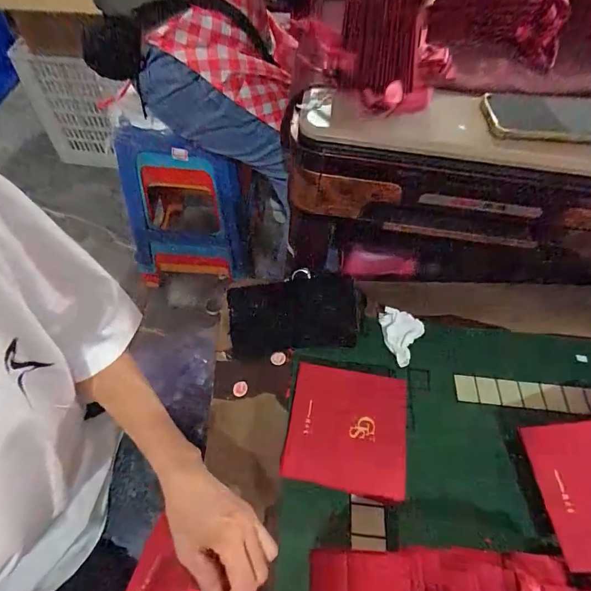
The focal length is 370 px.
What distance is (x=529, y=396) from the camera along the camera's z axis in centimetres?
53.4

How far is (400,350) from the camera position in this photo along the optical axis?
55.1 cm

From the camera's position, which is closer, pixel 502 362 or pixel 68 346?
pixel 68 346

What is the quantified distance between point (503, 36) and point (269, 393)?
0.593 metres

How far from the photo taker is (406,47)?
18.25 inches

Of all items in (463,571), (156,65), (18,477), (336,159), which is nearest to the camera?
(18,477)

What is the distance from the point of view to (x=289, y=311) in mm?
586

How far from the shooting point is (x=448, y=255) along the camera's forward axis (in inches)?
22.09

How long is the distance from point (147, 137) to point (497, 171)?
696 millimetres

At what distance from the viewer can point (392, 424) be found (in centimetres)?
45.3

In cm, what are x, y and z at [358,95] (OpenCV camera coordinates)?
(6.9, -22.1, 41.2)

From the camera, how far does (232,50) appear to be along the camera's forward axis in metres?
0.663

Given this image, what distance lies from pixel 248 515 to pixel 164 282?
0.929 metres

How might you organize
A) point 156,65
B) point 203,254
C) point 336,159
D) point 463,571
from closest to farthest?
point 463,571
point 336,159
point 156,65
point 203,254

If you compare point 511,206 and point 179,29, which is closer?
point 511,206

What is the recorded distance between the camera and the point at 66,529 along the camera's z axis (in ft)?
1.361

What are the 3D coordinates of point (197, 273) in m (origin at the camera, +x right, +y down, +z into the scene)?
(-0.303, -0.069, 1.135)

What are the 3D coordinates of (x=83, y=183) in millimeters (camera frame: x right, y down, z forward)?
(-842, -444, 1445)

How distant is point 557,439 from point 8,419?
54.4 centimetres

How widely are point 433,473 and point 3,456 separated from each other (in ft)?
1.498

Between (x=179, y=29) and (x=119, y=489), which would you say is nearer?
(x=119, y=489)

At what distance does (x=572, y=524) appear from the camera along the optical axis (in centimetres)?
40.5

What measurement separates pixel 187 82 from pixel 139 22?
108mm
